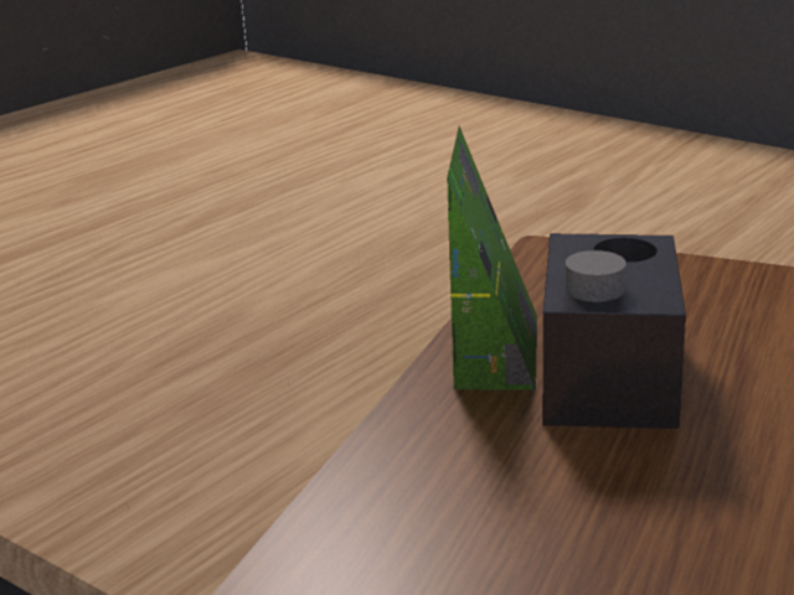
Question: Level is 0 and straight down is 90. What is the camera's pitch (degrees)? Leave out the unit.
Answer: 25

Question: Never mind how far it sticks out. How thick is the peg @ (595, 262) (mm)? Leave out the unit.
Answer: 34

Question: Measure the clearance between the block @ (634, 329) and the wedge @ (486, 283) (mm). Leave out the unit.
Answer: 5

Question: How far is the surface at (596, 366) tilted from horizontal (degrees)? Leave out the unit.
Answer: 90

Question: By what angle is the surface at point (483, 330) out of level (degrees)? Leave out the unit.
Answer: 90

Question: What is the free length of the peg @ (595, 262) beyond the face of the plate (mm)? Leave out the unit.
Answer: 16

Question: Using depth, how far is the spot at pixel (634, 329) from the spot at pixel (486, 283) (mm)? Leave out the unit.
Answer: 93

